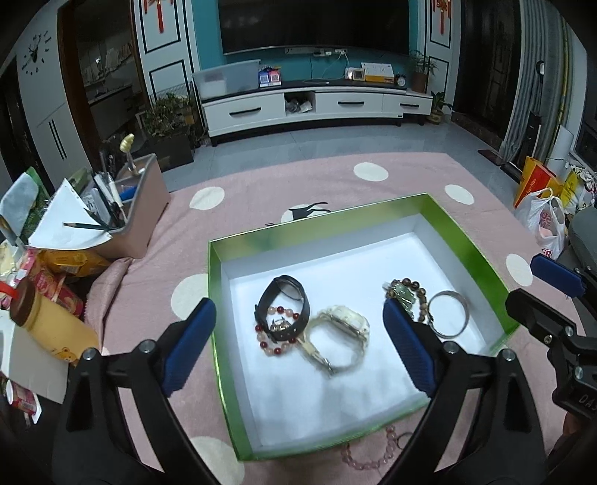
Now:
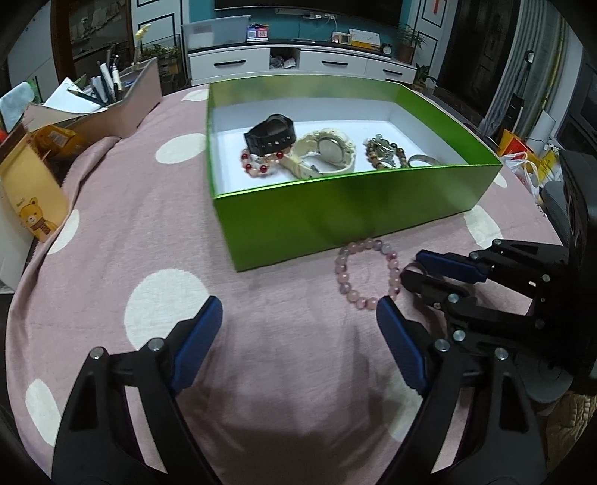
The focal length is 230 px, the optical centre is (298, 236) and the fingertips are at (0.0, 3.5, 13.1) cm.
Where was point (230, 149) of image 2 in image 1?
[244, 310]
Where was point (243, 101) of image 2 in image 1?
[251, 253]
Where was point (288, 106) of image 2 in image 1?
[301, 249]
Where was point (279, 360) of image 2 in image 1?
out of view
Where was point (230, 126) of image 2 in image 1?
[242, 273]
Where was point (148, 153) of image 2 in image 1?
[161, 297]
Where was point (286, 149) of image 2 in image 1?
[298, 335]
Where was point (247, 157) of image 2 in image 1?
[261, 331]
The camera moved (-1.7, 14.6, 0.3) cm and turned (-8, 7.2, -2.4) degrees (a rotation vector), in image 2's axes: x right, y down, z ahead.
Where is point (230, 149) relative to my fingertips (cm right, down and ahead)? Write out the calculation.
Match in image 1: (244, 310)
Lens distortion: too large to triangulate
Depth ~ 24.1 cm
Right of the camera ~ -7.8 cm
Down from the camera ~ -10.0 cm
Offset = (right, down, depth) - fingertips = (-7.8, -10.0, 24.1) - (0.0, 3.5, 13.1) = (-7.8, -13.5, 11.0) cm
Between the fingers? no
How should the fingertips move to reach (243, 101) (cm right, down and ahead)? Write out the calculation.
Match in image 1: (251, 253)
Lens distortion: too large to triangulate
Depth ~ 23.9 cm
Right of the camera ~ -6.7 cm
Down from the camera ~ -16.5 cm
Offset = (right, down, depth) - fingertips = (-6.7, -16.5, 23.9) - (0.0, 3.5, 13.1) = (-6.7, -20.0, 10.8) cm
Between the fingers? no
